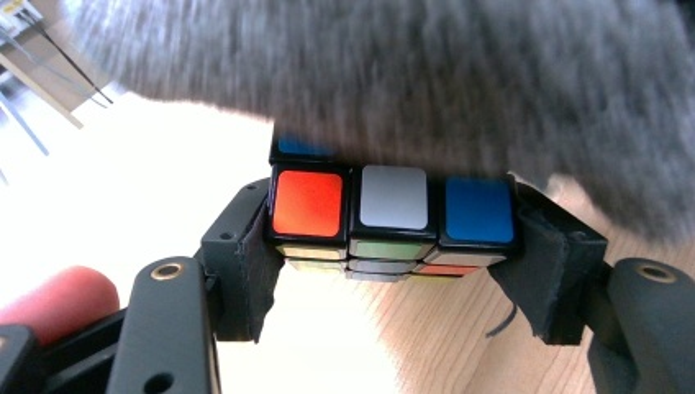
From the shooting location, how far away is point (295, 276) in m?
0.196

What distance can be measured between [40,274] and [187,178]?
12.9 cm

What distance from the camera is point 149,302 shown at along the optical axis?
6.1 cm

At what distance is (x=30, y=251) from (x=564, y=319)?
371 mm

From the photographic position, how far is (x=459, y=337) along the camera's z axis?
0.152 m

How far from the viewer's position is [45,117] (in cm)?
149.0

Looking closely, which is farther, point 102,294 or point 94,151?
point 94,151

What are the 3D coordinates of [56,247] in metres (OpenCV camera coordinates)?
(-0.230, 0.041, 0.280)

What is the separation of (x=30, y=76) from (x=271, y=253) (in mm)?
1557

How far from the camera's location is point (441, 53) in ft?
0.217

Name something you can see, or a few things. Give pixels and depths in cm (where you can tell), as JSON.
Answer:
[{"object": "colour puzzle cube", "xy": [394, 215], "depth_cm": 8.2}, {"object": "grey knitted cloth", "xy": [425, 81]}]

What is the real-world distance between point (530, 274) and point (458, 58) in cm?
5.1

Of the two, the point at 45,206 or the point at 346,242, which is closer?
the point at 346,242

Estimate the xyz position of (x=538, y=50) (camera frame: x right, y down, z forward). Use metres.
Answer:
(0.035, -0.026, 0.063)

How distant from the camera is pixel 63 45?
1.205 m

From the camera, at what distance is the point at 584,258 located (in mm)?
70

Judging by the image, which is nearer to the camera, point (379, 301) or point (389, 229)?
point (389, 229)

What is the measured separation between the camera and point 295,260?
0.325 feet
